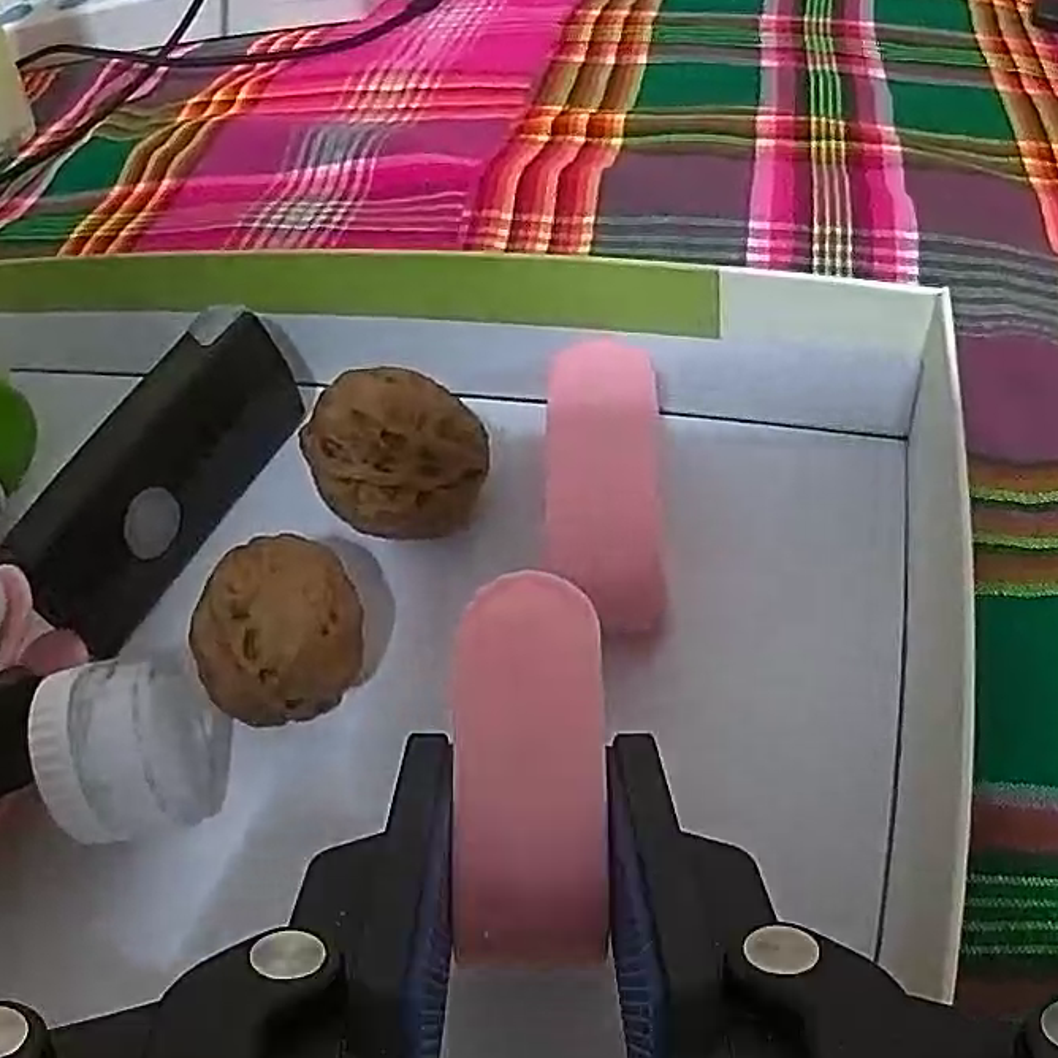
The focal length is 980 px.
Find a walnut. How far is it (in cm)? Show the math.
Position in the image: (398, 455)
Endpoints: (310, 412), (479, 496)
Apparent span = √((479 - 310)² + (496 - 412)²) = 189 px
Physical span ≈ 3.1 cm
Distance from the camera = focal length · physical span / apparent span = 980 · 3.1 / 189 = 16.1 cm
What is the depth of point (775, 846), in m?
0.127
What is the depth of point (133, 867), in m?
0.138
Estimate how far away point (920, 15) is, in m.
0.291
